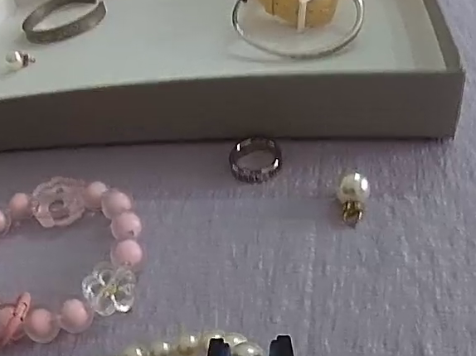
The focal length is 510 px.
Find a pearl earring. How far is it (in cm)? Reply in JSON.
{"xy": [351, 192], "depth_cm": 18.6}
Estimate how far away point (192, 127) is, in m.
0.219
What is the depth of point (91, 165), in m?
0.228
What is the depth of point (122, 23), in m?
0.324
